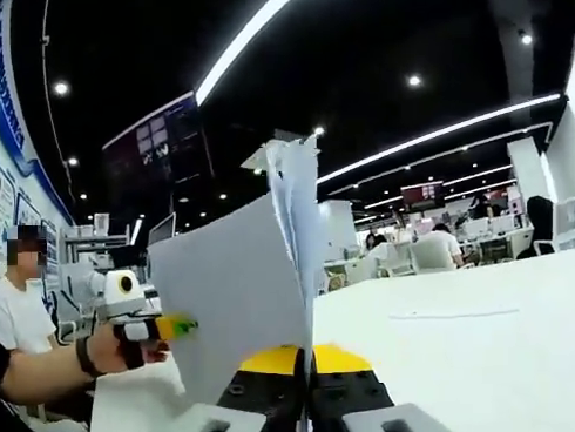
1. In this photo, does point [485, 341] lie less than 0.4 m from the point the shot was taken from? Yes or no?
yes
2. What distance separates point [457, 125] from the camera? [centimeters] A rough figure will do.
~310 cm
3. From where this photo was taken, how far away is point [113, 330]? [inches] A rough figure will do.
~10 in
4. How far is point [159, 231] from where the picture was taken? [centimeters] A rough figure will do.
~93 cm
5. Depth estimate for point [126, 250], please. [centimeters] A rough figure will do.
~406 cm
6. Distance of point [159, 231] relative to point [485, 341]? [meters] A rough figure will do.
~1.08 m
